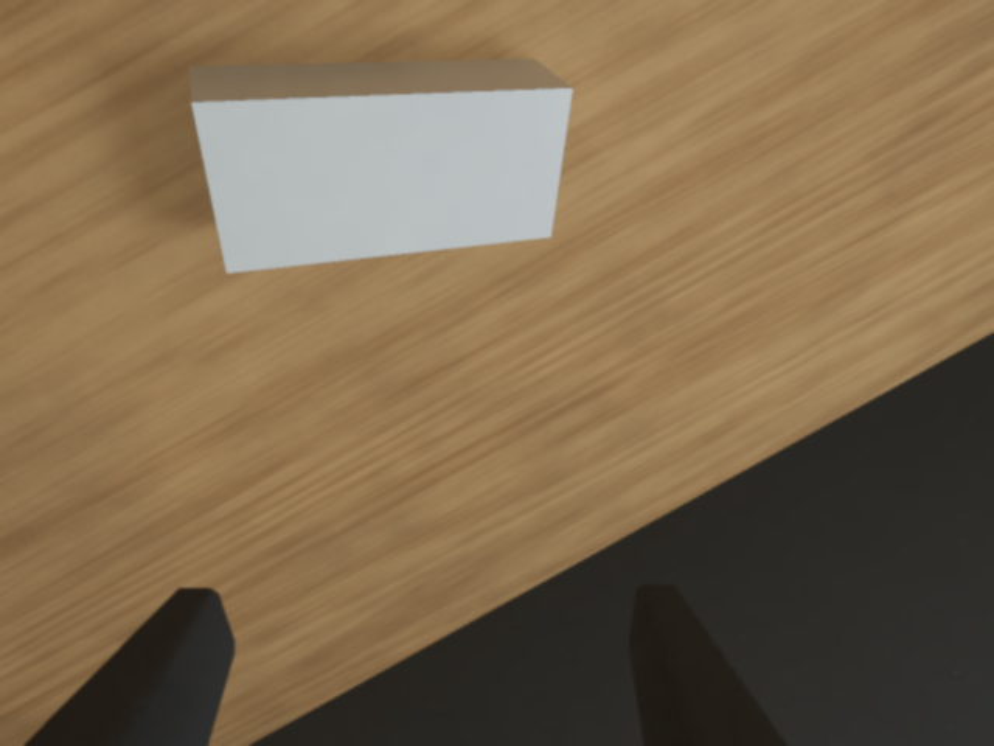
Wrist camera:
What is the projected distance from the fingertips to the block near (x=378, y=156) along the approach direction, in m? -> 0.149
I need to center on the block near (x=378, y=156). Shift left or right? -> left
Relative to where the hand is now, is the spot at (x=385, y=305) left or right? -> left
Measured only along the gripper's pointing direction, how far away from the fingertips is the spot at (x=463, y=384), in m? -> 0.212
